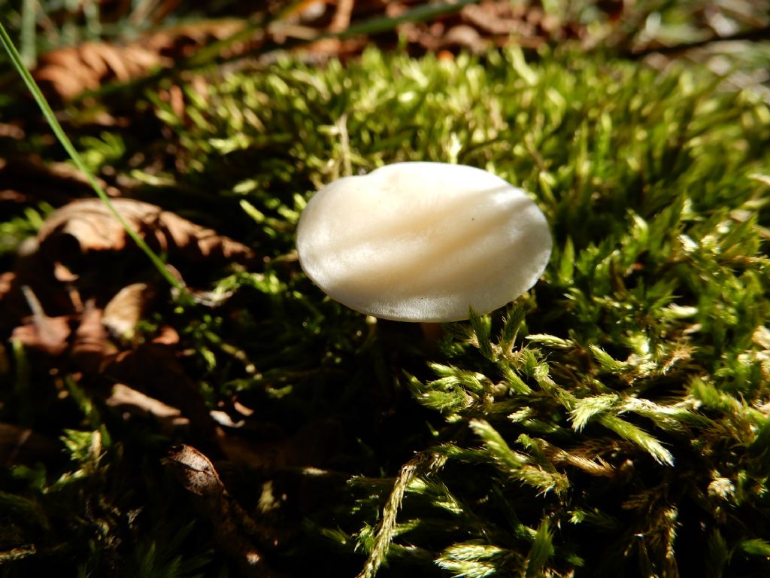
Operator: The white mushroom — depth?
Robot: Roughly 0.073 m.
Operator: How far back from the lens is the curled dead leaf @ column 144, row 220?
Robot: Roughly 0.095 m.
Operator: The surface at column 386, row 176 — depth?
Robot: Roughly 0.081 m.
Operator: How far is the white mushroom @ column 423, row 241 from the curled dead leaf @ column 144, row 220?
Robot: Roughly 0.048 m.
